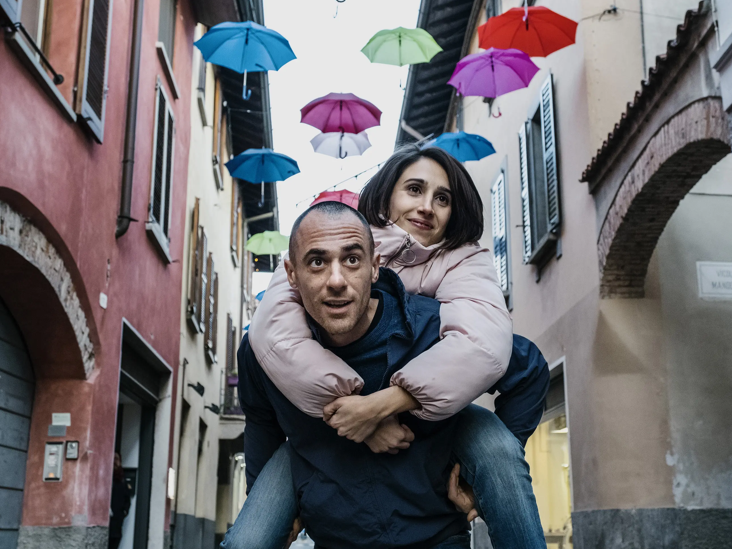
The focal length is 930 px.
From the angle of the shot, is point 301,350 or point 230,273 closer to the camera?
point 301,350

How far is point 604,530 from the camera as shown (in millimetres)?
8573

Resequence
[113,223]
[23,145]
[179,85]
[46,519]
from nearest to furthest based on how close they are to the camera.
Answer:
[23,145]
[46,519]
[113,223]
[179,85]

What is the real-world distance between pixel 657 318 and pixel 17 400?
567 cm

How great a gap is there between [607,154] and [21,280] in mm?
5430

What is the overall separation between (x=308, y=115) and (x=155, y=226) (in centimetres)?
400

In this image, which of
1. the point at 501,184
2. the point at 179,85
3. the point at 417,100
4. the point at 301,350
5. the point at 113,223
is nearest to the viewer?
the point at 301,350

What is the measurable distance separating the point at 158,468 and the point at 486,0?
9.53 meters

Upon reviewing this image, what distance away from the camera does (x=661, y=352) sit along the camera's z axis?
8682 millimetres

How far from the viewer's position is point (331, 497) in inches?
90.9

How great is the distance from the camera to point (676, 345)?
8649 millimetres

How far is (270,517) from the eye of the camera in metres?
2.39

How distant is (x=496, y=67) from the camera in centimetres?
1081

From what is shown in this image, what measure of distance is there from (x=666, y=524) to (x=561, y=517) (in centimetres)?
279

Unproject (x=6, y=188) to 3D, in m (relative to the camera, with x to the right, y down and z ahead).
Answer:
(-2.12, -0.51, 5.50)

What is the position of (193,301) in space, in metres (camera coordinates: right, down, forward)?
(-2.49, 0.38, 13.45)

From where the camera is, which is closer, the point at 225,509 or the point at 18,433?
the point at 18,433

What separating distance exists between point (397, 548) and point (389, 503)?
0.39ft

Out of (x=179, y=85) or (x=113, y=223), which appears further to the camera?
(x=179, y=85)

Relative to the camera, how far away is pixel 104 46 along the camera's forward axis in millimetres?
7774

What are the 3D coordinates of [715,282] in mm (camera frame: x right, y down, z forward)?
(3291, 72, 8733)

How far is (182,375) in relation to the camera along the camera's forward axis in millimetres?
12411

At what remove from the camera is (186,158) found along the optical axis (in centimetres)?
1251
